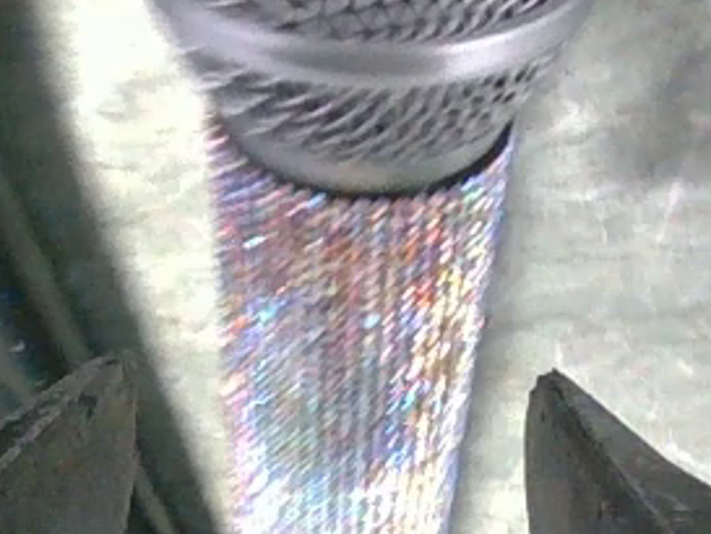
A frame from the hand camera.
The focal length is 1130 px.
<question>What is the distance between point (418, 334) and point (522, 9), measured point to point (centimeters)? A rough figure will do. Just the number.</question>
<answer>5</answer>
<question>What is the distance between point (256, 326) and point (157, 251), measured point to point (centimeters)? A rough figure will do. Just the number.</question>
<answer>7</answer>
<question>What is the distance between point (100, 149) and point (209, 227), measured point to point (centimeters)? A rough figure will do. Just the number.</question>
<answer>2</answer>
